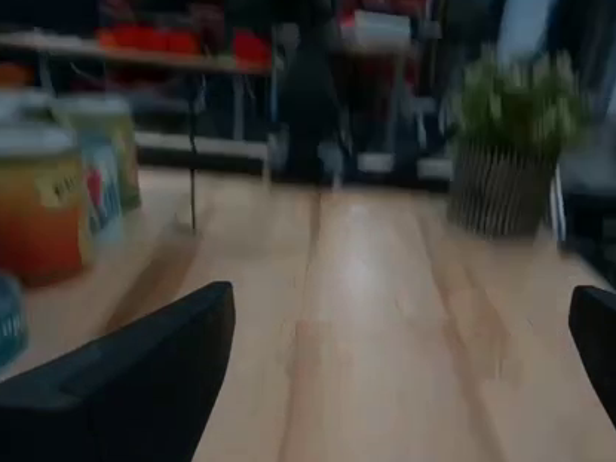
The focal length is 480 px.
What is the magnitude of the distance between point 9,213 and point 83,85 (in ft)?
11.924

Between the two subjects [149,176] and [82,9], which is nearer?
[149,176]

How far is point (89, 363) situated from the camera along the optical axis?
2.82 inches

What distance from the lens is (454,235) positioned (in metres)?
0.588

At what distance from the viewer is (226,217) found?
592 mm

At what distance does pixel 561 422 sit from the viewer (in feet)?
1.010

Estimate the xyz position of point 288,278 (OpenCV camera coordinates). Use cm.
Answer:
(-1.7, 4.6, 46.8)

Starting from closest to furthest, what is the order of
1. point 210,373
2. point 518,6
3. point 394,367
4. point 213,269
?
point 210,373
point 394,367
point 213,269
point 518,6

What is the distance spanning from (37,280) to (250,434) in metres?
0.180

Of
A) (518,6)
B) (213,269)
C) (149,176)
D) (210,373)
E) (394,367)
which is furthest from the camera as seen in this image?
(518,6)

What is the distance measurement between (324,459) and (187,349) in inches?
8.91

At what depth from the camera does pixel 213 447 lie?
0.939ft

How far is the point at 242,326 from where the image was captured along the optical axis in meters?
0.397

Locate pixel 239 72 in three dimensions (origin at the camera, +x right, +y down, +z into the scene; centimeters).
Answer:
(-41.0, -97.4, 301.5)

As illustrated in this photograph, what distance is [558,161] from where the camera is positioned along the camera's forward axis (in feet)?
1.798

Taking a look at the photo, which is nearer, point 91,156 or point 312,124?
point 91,156

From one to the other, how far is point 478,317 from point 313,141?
40.2cm

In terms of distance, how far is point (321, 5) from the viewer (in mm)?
395

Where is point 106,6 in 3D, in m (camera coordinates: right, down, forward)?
(-1.471, -1.651, 3.721)

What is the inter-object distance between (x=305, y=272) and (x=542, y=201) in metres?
0.320

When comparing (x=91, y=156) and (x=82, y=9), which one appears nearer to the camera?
(x=91, y=156)

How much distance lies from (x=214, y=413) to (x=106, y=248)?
6.93 inches

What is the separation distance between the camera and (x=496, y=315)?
42.6 cm
